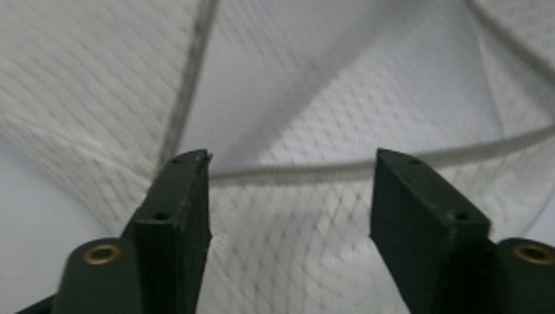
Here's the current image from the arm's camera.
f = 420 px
<question>Find the distance between point (x=140, y=4) and the camera.</question>
<answer>0.235 metres</answer>
<question>Which is further off, point (x=460, y=100) or point (x=249, y=249)?</question>
<answer>point (x=460, y=100)</answer>
<question>Of point (x=224, y=177) and point (x=483, y=288), which lies nearer to the camera?</question>
<answer>point (x=483, y=288)</answer>
<question>Estimate the distance between the camera and point (x=362, y=67).</question>
<answer>0.208 metres</answer>
<question>depth from camera for point (x=67, y=25)</question>
<answer>0.228 metres</answer>
<question>Could you work out the distance between point (x=460, y=100) and point (x=67, y=25)?</question>
<answer>0.211 metres</answer>
